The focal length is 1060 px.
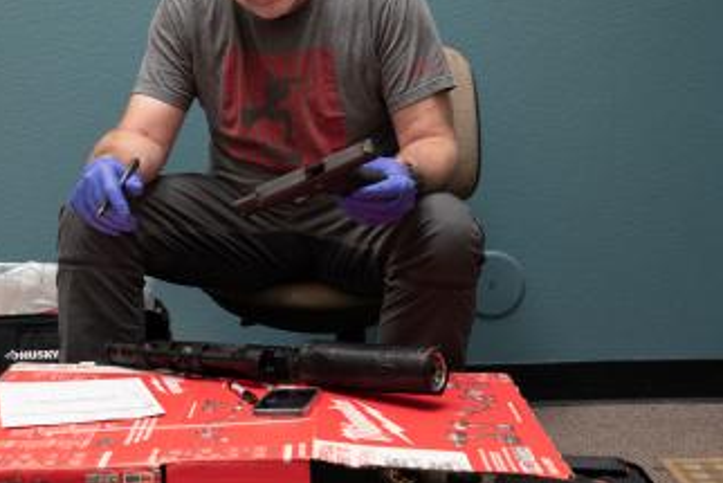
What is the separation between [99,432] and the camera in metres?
1.06

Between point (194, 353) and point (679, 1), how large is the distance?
1267 millimetres

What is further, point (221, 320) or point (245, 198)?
point (221, 320)

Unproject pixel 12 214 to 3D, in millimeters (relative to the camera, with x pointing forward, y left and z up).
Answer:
(1965, 668, 52)

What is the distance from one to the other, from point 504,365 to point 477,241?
0.69 m

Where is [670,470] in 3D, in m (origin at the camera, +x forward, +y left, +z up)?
(1.72, -0.48, -0.36)

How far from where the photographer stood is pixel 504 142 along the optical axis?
6.74 feet

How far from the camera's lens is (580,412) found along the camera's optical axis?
2046mm

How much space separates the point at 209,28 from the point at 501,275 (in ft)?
2.53

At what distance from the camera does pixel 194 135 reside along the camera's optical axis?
6.48ft

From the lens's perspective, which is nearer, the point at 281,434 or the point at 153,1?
the point at 281,434

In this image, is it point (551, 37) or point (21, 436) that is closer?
point (21, 436)

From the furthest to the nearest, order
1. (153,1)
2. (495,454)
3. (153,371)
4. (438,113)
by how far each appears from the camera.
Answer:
(153,1) > (438,113) > (153,371) > (495,454)

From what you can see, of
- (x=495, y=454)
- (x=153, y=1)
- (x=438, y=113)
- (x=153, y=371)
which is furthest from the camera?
(x=153, y=1)

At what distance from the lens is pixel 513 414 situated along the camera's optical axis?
1.17 metres

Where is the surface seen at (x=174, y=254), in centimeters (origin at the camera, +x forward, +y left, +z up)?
(156, 28, -2)

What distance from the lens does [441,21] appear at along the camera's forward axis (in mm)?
2009

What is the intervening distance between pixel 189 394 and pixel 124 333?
0.36 m

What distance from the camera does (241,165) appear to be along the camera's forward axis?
65.3 inches

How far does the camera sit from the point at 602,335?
212 cm

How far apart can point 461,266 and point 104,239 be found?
51 centimetres

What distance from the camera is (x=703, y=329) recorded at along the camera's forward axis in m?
2.14

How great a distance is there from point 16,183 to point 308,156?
65 centimetres
